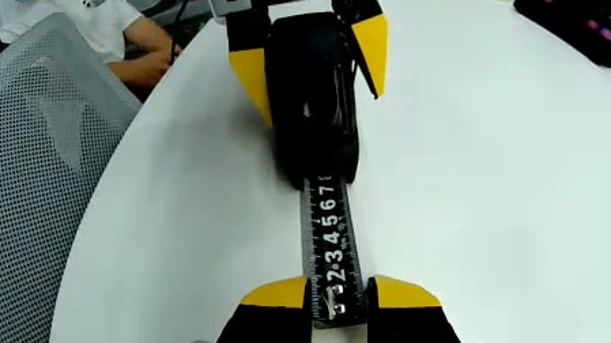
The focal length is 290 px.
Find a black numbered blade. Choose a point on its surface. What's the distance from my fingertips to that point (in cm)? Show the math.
Where the fingertips would meet: pixel (348, 267), depth ~ 12.5 cm
Black numbered blade: pixel (332, 268), depth ~ 12.2 cm
Ahead = object depth - fingertip depth = 12.2 - 12.5 = -0.3 cm
Right of the fingertips ~ -0.7 cm
Down from the fingertips ~ -0.1 cm
Straight-line distance = sqrt(ahead**2 + right**2 + down**2) = sqrt((-0.3)**2 + (-0.7)**2 + (-0.1)**2) = 0.8 cm
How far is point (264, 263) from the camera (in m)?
0.140
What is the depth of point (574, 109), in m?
0.209
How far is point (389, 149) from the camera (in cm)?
19.6
